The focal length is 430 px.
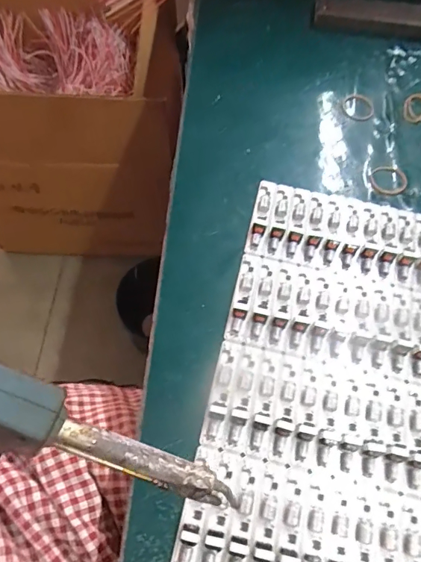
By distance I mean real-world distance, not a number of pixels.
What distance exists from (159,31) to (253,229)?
24.65 inches

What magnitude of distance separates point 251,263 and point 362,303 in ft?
0.294

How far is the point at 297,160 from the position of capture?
389 mm

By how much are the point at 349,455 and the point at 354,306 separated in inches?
4.28

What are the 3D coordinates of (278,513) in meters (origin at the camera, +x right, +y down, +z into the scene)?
(0.042, 0.146, 0.260)

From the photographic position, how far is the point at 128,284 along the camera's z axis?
0.932m

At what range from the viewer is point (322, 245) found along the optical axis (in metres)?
0.343

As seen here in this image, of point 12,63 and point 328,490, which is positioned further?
point 12,63

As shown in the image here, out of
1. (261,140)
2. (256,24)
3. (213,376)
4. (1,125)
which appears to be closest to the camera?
(213,376)

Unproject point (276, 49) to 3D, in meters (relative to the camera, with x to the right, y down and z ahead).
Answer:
(0.069, -0.241, 0.459)

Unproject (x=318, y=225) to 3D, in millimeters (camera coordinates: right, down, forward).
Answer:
(88, -45, 350)

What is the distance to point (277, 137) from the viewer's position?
1.323 feet

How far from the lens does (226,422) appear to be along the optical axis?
0.283m

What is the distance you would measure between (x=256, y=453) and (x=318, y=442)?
0.139ft

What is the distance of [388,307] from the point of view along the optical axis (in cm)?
32.3

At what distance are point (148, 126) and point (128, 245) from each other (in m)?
0.369

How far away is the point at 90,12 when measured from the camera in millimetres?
904

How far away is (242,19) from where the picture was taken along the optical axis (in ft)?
1.568

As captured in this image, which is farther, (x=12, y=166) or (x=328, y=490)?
(x=12, y=166)

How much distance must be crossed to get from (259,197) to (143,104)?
0.419m

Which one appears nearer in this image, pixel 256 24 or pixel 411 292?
pixel 411 292

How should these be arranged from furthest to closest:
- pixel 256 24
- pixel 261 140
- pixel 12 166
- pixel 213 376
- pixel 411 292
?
pixel 12 166 → pixel 256 24 → pixel 261 140 → pixel 411 292 → pixel 213 376

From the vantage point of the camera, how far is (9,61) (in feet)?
3.083
